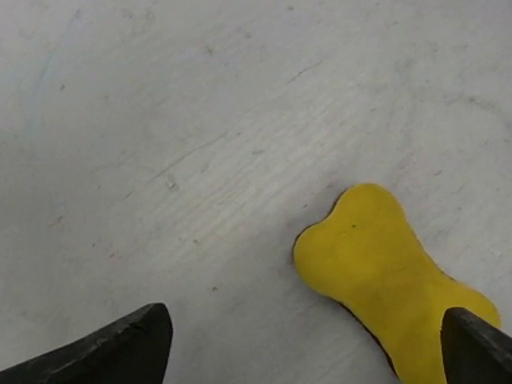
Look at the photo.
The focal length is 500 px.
In image terms, is the eraser at x=393, y=286 left of the end effector? no
what's the forward distance to the eraser at x=393, y=286 from the fingertips along the gripper's pointing direction
Answer in a sentence. Depth-wise, along the approach, the eraser at x=393, y=286 lies in front of the fingers by 16 mm.
